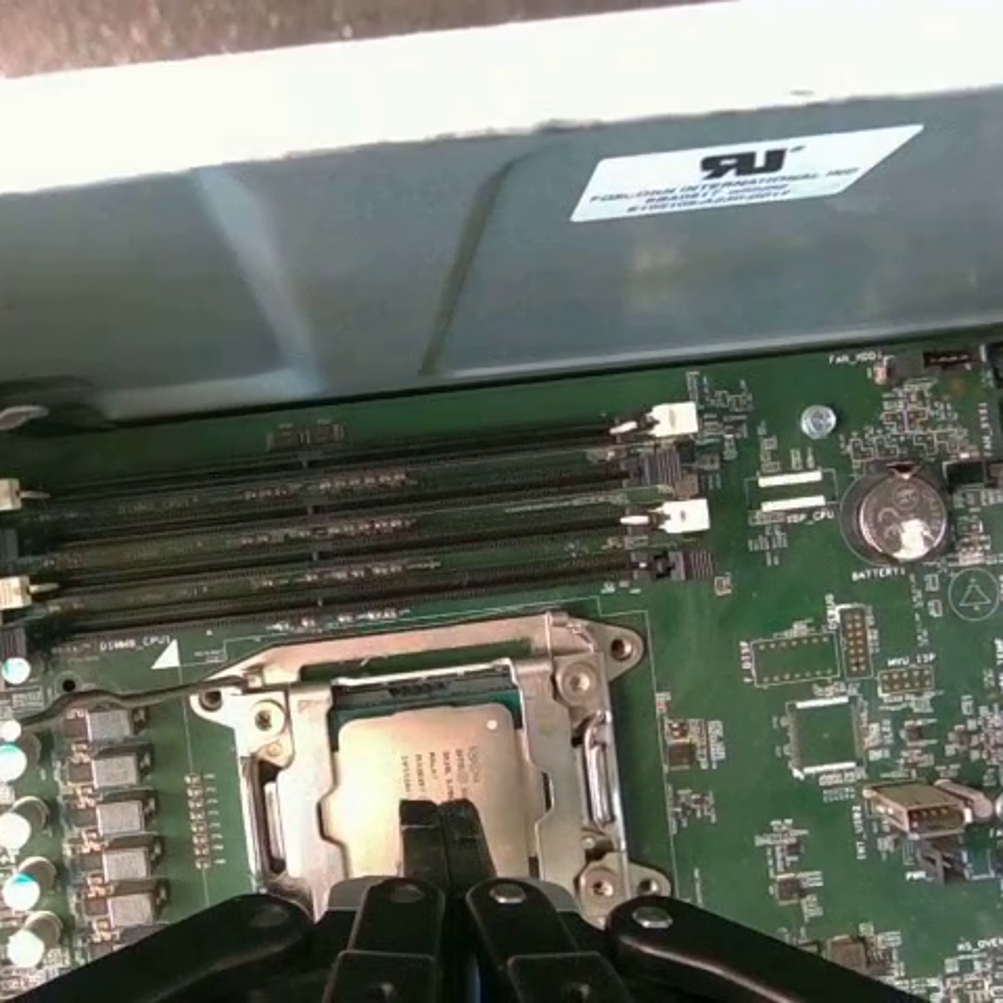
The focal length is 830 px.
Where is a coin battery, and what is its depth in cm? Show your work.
Position in the image: (891, 512)
Endpoints: (845, 531), (945, 502)
Span in the image = √((945 - 845)² + (531 - 502)²) = 104 px
Actual span ≈ 2.3 cm
Depth = focal length × actual span / span in the image = 830 × 2.3 / 104 = 18.4 cm
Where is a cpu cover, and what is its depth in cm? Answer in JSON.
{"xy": [281, 780], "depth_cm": 18.0}
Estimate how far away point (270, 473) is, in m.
0.187
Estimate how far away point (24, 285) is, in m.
0.101
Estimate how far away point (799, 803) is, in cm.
19.0
